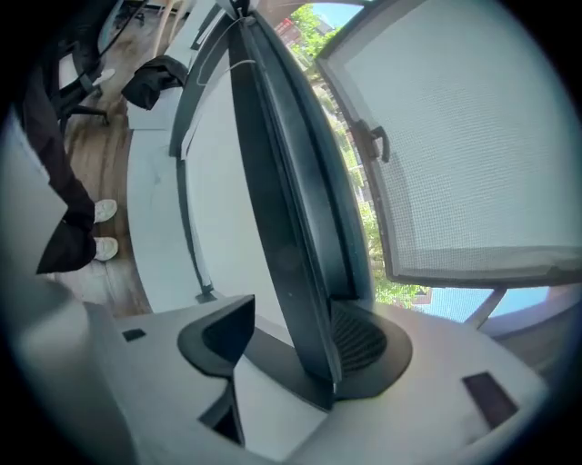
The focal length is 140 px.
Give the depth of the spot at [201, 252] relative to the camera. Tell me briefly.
The z-distance from the camera to the spot at [201, 252] is 678 millimetres.
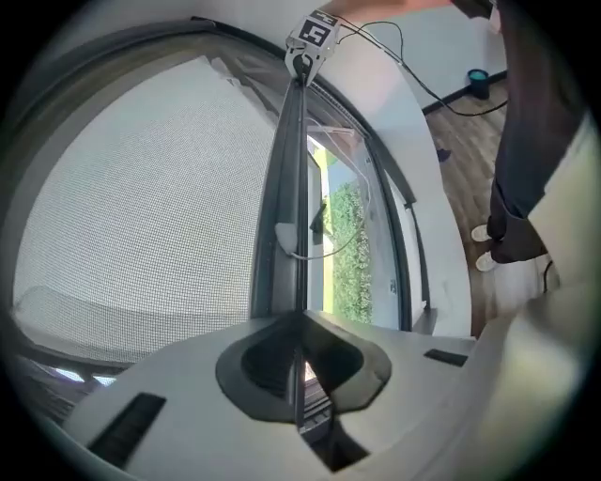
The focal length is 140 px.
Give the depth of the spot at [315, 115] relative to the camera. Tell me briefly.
The z-distance from the camera to the spot at [315, 115] is 498 millimetres.
